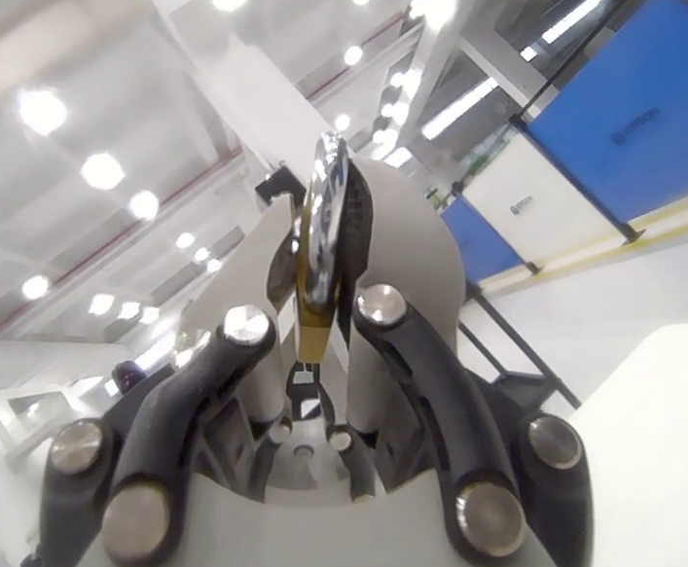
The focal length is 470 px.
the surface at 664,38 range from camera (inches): 75
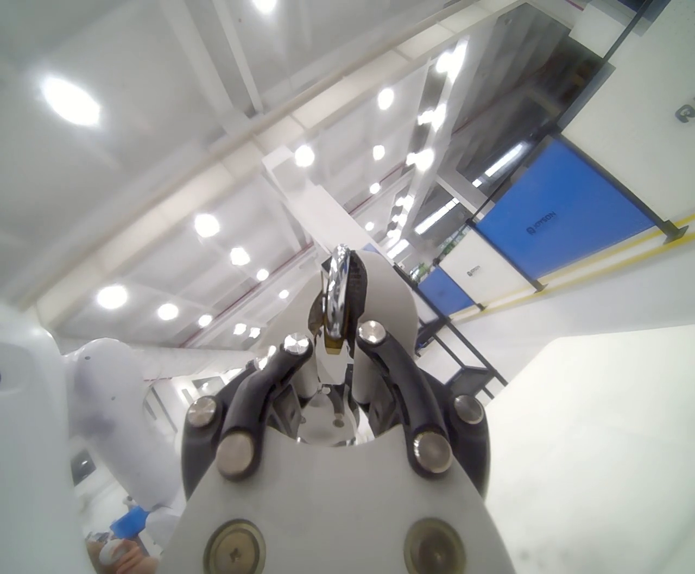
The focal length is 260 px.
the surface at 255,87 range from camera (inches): 103
